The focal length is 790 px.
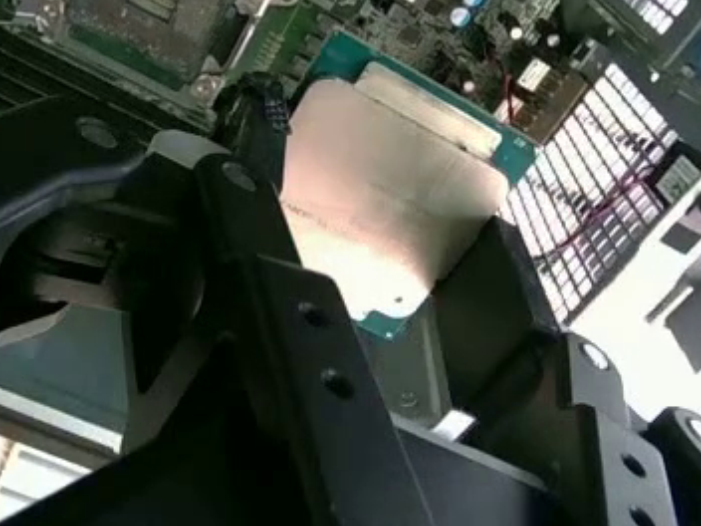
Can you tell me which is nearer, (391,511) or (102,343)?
(391,511)

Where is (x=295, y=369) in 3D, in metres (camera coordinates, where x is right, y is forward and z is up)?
(-0.006, 0.080, -0.011)

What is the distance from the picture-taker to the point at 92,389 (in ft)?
0.869

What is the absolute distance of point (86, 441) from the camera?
0.820 ft

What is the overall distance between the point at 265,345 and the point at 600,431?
47mm

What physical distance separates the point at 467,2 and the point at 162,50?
0.128 metres

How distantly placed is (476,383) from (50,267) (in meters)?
0.075

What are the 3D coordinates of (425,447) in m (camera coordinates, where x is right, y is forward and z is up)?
(0.008, 0.092, -0.021)

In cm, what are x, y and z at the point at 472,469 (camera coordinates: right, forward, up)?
(1.4, 9.3, -2.4)

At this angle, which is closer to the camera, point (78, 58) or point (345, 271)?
point (345, 271)

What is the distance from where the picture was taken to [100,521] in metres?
0.063

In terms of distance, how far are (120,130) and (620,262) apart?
15.4cm

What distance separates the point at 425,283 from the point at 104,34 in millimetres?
223

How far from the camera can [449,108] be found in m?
0.145

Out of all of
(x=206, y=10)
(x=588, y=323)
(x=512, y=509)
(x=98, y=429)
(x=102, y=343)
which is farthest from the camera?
(x=206, y=10)

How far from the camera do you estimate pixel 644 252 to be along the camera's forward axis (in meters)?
0.215

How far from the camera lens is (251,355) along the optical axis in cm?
8.5

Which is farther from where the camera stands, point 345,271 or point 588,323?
point 588,323

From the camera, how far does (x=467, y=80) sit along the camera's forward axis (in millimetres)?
338

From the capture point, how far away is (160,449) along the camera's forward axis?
73 mm

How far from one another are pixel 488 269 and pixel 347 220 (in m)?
0.029

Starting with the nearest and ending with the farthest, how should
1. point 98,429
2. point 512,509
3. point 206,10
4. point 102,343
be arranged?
point 512,509, point 98,429, point 102,343, point 206,10

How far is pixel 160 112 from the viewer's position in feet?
1.136
